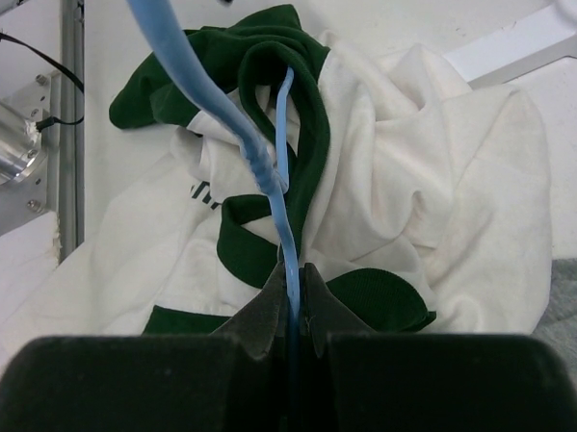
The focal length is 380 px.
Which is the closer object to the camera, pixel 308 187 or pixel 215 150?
pixel 308 187

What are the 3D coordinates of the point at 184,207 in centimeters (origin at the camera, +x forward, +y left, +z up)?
(28.4, 7.7, 0.6)

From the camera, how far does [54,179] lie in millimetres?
357

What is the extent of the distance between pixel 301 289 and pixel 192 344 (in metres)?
0.082

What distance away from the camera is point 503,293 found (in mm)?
173

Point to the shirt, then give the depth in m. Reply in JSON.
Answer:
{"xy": [419, 172], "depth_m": 0.190}

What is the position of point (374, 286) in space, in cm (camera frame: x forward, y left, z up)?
(15.0, -3.4, -2.8)

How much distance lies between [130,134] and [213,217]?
18.6 centimetres

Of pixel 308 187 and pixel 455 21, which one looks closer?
pixel 308 187

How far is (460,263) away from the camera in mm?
184

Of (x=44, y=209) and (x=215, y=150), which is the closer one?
(x=215, y=150)

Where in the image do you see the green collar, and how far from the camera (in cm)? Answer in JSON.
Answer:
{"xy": [275, 63], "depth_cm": 18.9}

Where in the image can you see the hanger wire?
[267, 169]

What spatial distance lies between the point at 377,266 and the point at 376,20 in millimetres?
236

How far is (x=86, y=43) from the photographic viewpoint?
464mm

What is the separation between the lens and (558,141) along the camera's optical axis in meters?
0.223

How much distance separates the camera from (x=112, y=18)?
1.535 ft

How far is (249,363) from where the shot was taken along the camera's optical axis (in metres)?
0.041

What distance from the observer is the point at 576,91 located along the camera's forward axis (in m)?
0.232

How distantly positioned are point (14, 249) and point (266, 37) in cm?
29.6
